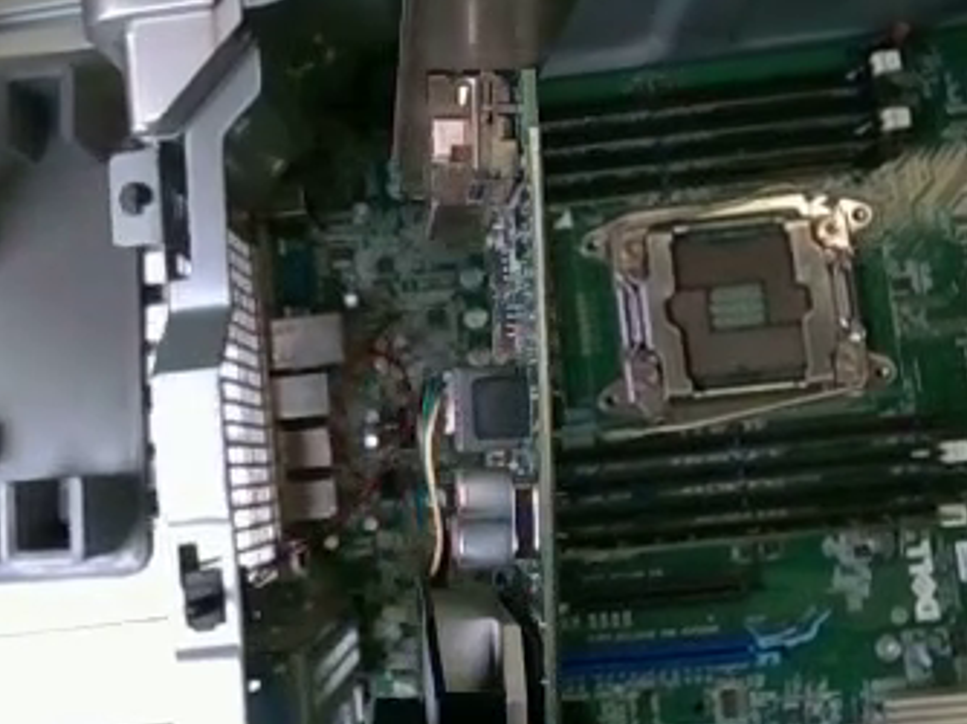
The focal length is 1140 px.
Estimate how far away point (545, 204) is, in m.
0.41
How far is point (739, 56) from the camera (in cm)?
41.1
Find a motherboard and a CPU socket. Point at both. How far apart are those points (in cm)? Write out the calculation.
Motherboard: pixel (788, 392), depth ≈ 39.6 cm
CPU socket: pixel (736, 291), depth ≈ 40.2 cm
Difference in the image plane ≈ 3.9 cm
Depth difference = 40.2 - 39.6 = 0.6 cm
Total distance = √(difference in the image plane² + depth difference²) = √(3.9² + 0.6²) = 3.9 cm
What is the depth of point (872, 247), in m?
0.40
